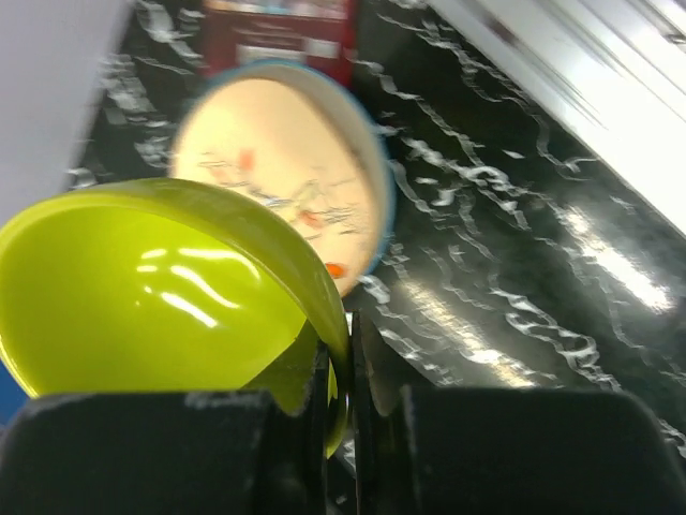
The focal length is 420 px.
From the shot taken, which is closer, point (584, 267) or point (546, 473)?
point (546, 473)

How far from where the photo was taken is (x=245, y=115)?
33.9cm

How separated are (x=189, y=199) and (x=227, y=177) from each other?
0.291 meters

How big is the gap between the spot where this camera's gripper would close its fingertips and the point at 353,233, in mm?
190

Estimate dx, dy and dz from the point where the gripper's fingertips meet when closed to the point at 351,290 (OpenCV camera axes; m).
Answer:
(0.005, 0.008, 0.260)

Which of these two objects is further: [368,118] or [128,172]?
[128,172]

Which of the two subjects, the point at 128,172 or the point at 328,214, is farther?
the point at 128,172

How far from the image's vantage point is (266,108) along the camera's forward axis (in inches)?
12.87

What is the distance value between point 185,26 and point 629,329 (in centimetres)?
45.7

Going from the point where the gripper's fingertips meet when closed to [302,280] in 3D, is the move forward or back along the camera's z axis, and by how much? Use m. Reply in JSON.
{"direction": "back", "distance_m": 0.046}

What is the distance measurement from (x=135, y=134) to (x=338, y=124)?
0.258 metres

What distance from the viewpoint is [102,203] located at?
98 mm

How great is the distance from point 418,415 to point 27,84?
1.579 ft

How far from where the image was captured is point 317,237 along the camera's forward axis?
355 millimetres

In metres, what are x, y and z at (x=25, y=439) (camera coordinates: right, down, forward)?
(-0.025, 0.014, 0.032)

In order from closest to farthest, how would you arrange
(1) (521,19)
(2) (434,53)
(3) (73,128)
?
(1) (521,19)
(2) (434,53)
(3) (73,128)

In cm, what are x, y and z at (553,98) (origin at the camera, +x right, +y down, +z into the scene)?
(14.6, -11.6, 29.4)

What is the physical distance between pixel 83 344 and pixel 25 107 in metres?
0.365

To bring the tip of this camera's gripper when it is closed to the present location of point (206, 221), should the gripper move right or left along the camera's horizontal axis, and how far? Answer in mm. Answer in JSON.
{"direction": "left", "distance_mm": 29}

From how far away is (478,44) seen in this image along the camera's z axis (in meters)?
0.300

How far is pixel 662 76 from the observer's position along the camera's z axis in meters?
0.270

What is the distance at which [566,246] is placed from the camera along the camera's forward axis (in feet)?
1.066

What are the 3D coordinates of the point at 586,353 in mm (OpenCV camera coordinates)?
(201, 77, 349)

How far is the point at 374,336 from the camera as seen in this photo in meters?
0.112

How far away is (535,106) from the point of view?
0.300 m

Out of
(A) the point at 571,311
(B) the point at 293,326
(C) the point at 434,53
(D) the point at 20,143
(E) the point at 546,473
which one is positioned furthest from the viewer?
(D) the point at 20,143

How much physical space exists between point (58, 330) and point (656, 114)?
0.355 meters
